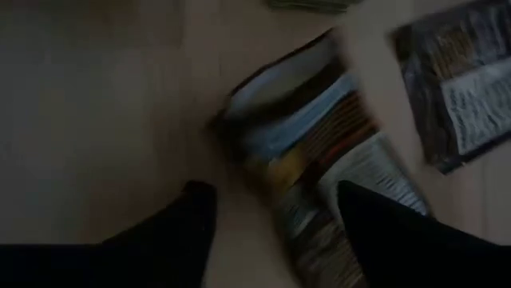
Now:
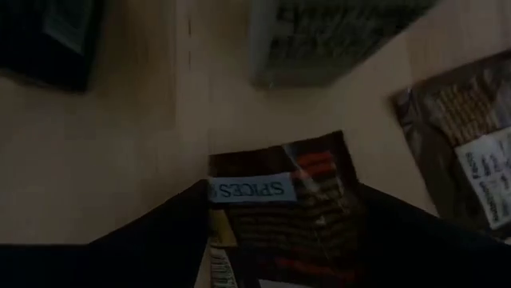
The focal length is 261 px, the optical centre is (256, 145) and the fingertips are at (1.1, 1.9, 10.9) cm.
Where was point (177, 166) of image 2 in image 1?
[189, 88]
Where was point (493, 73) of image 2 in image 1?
[478, 15]
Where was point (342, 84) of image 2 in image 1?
[352, 13]
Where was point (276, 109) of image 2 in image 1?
[288, 33]
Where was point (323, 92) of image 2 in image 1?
[335, 20]
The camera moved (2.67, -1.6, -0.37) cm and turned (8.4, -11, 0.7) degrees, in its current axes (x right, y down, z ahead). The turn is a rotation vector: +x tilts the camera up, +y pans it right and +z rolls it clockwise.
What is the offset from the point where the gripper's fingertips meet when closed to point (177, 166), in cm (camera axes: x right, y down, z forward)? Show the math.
In image 1: (189, 88)
Lens distortion: small
With the camera's turn undone = (189, 88) rotated by (-8.4, 11, -0.7) degrees = (241, 129)
Parallax in x = 241 - 177 = 64 px
Pixels from centre = 241 - 256 = -15 px
Depth = (focal length * move right - pixels from centre * move ahead) / parallax = (261 * 2.67 - (-15) * (-0.37)) / 64 = (696.87 - 5.55) / 64 = 691.32 / 64 = 10.8 cm
Right of the camera = (x - centre x) * depth / focal length = (177 - 256) * 10.8 / 261 = -3.3 cm
Down from the camera = (y - centre y) * depth / focal length = (166 - 145) * 10.8 / 261 = 0.9 cm
Offset = (right, down, depth) - fingertips = (-3.3, 0.9, 10.8) - (1.1, 1.9, 10.9) = (-4.4, -1.0, -0.1) cm
Between the fingers? maybe
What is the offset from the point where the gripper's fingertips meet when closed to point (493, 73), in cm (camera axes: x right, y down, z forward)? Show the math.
In image 1: (478, 15)
Lens distortion: small
With the camera's turn undone = (478, 15) rotated by (-8.4, 11, -0.7) degrees = (560, 35)
Parallax in x = 560 - 493 = 67 px
Pixels from centre = 560 - 256 = 304 px
Depth = (focal length * move right - pixels from centre * move ahead) / parallax = (261 * 2.67 - 304 * (-0.37)) / 67 = (696.87 - (-112.48)) / 67 = 809.35 / 67 = 12.1 cm
Right of the camera = (x - centre x) * depth / focal length = (493 - 256) * 12.1 / 261 = 11.0 cm
Down from the camera = (y - centre y) * depth / focal length = (73 - 145) * 12.1 / 261 = -3.3 cm
Offset = (right, down, depth) - fingertips = (11.0, -3.3, 12.1) - (1.1, 1.9, 10.9) = (9.9, -5.2, 1.2) cm
Between the fingers? no
